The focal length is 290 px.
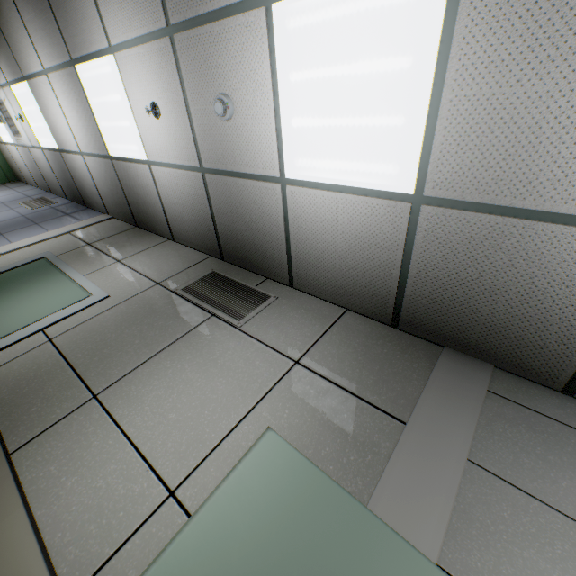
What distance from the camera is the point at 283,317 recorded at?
2.43 m

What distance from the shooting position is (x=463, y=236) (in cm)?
158

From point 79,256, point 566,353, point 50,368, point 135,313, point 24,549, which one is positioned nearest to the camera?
point 24,549

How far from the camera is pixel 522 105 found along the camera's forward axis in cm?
120

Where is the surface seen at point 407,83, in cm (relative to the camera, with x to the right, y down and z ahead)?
(58, -100, 141)

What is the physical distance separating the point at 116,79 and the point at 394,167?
3.02 m

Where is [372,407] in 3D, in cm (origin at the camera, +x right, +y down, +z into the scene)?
(50, 70, 170)

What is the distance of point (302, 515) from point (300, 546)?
0.09 metres

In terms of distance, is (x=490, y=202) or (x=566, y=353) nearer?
(x=490, y=202)

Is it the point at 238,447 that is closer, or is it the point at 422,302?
the point at 238,447

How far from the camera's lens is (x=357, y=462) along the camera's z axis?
1456 mm

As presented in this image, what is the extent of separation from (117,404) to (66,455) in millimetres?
338

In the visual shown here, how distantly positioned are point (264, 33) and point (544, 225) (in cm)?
187

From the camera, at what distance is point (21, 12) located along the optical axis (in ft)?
11.4

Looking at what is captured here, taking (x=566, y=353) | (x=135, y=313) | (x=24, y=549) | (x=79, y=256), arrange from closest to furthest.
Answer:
1. (x=24, y=549)
2. (x=566, y=353)
3. (x=135, y=313)
4. (x=79, y=256)

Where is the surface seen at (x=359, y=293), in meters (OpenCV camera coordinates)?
(0.56, 0.05, 2.25)

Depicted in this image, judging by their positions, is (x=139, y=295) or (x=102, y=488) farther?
(x=139, y=295)

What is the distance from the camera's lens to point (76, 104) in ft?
12.2

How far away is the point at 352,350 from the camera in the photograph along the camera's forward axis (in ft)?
6.78

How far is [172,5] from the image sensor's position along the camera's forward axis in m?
2.06

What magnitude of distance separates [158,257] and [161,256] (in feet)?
0.11

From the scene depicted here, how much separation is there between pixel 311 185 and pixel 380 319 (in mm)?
1133

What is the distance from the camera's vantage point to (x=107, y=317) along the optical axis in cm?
261
